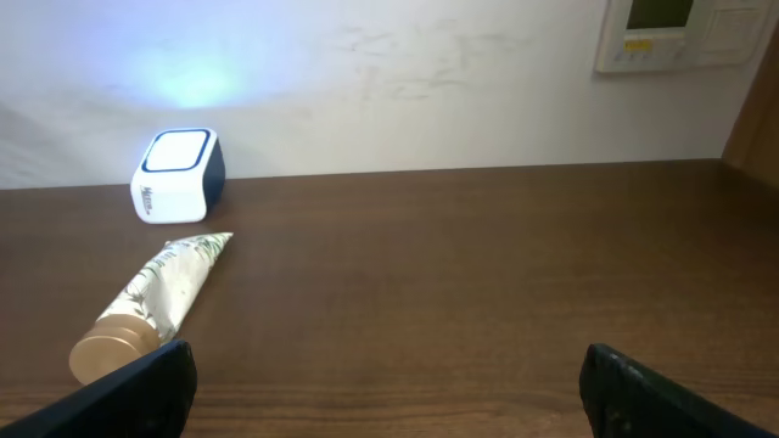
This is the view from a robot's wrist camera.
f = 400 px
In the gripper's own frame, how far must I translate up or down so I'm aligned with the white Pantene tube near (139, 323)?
Move the gripper 12.4cm down.
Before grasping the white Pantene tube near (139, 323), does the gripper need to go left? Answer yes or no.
yes
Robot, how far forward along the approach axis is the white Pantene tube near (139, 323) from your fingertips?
16.3cm from the fingertips.
